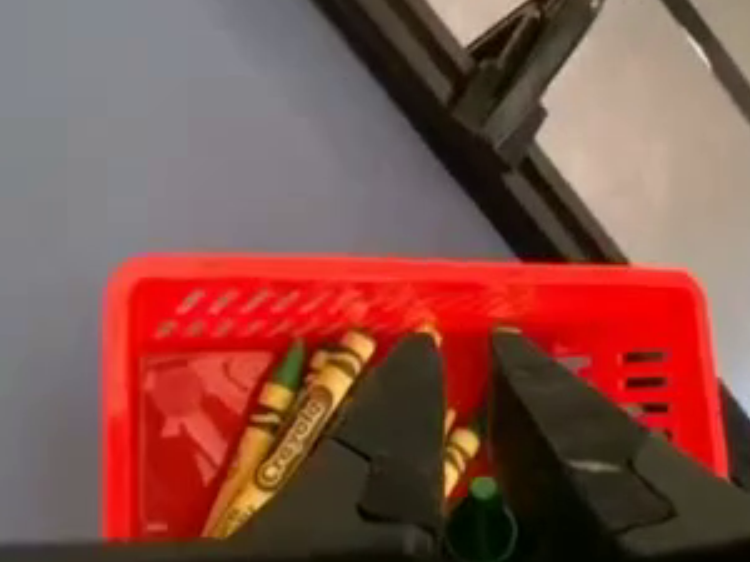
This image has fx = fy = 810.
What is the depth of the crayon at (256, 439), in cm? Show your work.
True size ≈ 3.8 cm
Edge pixels: (228, 503), (301, 342)
Apparent size = √((301 - 228)² + (503 - 342)²) = 177 px
Depth = focal length × true size / apparent size = 810 × 3.8 / 177 = 17.4 cm
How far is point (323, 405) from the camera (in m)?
0.179
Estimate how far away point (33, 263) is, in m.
0.195
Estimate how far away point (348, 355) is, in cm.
18.7
